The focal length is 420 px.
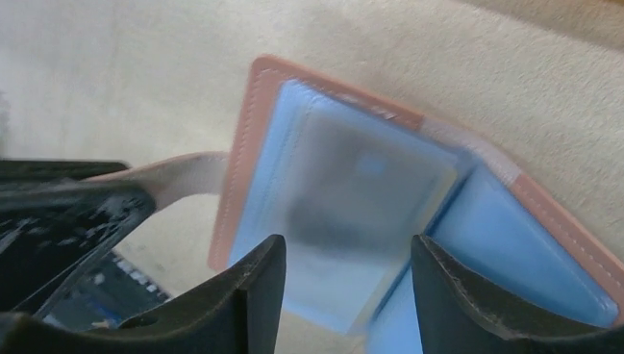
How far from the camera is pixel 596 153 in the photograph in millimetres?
119

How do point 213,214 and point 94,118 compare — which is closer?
point 213,214

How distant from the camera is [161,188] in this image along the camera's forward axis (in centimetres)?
14.5

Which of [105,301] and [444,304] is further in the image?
[105,301]

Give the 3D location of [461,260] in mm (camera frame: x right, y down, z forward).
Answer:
(48, 27, 129)

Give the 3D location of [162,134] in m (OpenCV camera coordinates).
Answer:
(-0.083, -0.023, 0.242)

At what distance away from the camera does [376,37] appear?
152mm

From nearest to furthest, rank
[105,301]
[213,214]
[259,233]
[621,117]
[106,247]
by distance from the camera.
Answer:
[621,117] < [106,247] < [259,233] < [213,214] < [105,301]

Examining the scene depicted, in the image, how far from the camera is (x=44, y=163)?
5.24 inches

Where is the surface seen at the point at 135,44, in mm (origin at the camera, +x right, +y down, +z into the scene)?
(-93, -70, 234)

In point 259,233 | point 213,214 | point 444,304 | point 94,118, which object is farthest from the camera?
point 94,118

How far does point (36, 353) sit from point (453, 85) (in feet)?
0.44

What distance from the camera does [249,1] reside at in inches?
7.15

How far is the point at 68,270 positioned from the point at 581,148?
162 mm

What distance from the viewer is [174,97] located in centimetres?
22.7

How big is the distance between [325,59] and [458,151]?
0.07 m

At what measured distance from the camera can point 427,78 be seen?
14.5cm

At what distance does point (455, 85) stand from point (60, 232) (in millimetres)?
131

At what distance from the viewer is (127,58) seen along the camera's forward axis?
24.1 centimetres

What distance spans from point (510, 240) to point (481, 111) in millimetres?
46

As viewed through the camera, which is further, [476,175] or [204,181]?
[204,181]

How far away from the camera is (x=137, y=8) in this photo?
225mm
